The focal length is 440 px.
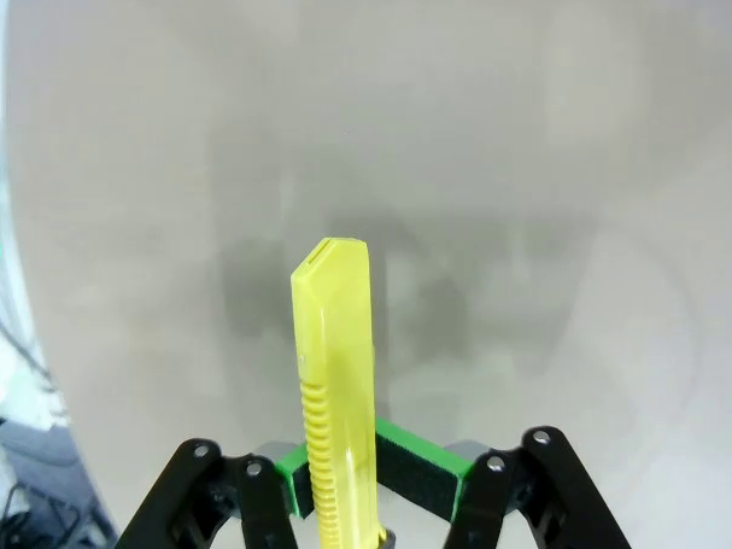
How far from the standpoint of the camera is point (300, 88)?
0.131 metres

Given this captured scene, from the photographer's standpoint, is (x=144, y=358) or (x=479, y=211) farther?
(x=144, y=358)

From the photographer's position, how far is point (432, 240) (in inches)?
5.55

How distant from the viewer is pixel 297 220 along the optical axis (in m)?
0.144

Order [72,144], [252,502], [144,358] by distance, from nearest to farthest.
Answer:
[252,502] → [72,144] → [144,358]

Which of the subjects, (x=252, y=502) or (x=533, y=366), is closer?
(x=252, y=502)

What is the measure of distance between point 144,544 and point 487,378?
125mm

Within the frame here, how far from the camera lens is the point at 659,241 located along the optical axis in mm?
131

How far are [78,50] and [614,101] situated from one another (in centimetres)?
19.9

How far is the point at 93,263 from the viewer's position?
6.19 inches

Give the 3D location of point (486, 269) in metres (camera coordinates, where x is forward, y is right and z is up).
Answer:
(0.142, 0.040, 0.002)

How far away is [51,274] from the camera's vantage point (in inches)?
6.33

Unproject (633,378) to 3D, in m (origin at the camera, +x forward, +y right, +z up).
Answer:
(0.147, 0.106, -0.040)

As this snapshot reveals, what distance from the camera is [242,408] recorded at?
0.557 ft

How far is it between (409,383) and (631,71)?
0.448ft

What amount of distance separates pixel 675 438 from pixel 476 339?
115 millimetres

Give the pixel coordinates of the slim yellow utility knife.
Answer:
[333, 375]

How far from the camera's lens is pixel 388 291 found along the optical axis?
0.484 feet
